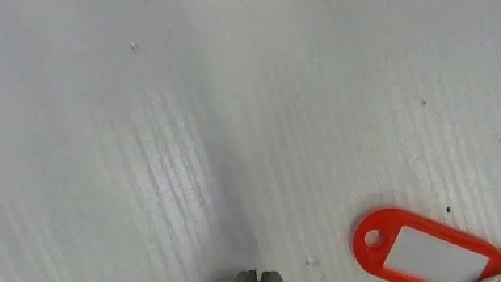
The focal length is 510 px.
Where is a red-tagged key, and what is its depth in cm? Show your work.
Pixel: (399, 247)
Opposite edges: (355, 231), (486, 277)
Apparent span = sqrt((486 - 355)^2 + (277 - 231)^2) = 139 px
Actual span ≈ 4.4 cm
Distance = focal length * actual span / apparent span = 510 * 4.4 / 139 = 16.1 cm
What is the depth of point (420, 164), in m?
0.15
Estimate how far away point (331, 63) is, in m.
0.14
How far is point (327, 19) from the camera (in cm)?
14.2
